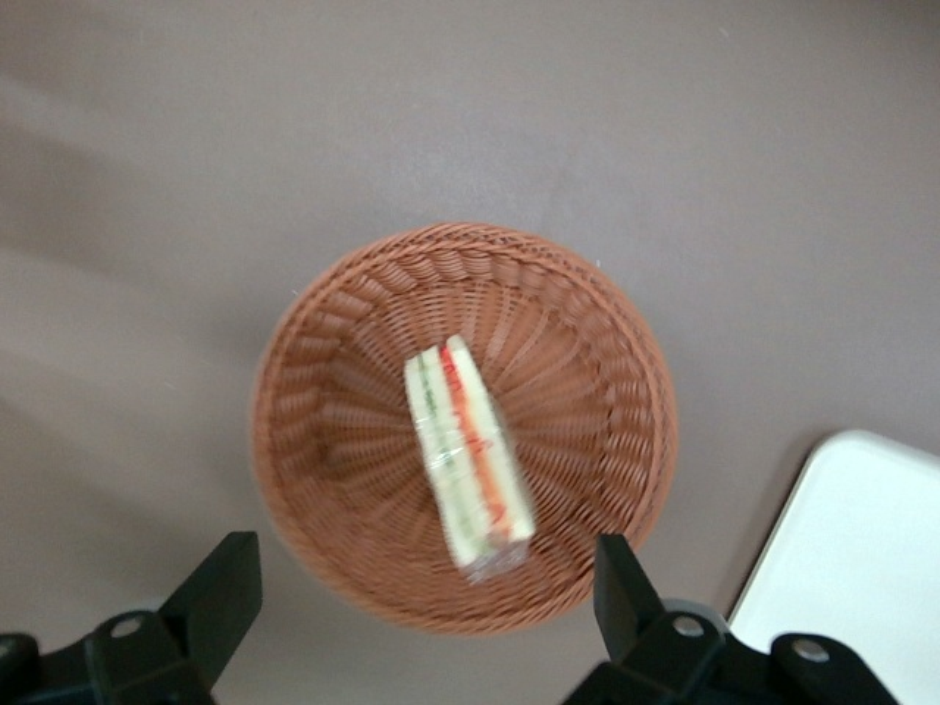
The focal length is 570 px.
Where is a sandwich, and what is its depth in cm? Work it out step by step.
Pixel: (467, 458)
Opposite edges: (437, 346), (503, 570)
Size in pixels = sqrt((503 - 437)^2 + (570 - 346)^2) = 234 px
Physical size ≈ 15.6 cm
Depth = focal length * physical size / size in pixels = 570 * 15.6 / 234 = 38.0 cm
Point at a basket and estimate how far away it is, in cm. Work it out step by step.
Pixel: (331, 441)
Opposite edges: (319, 575), (607, 278)
Size in pixels = sqrt((607 - 319)^2 + (575 - 278)^2) = 414 px
Physical size ≈ 28.8 cm
Depth = focal length * physical size / size in pixels = 570 * 28.8 / 414 = 39.7 cm
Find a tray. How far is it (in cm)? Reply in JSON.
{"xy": [859, 545], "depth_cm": 45.6}
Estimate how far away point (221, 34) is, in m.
0.40
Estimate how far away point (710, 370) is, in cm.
43.6
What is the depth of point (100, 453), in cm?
45.1
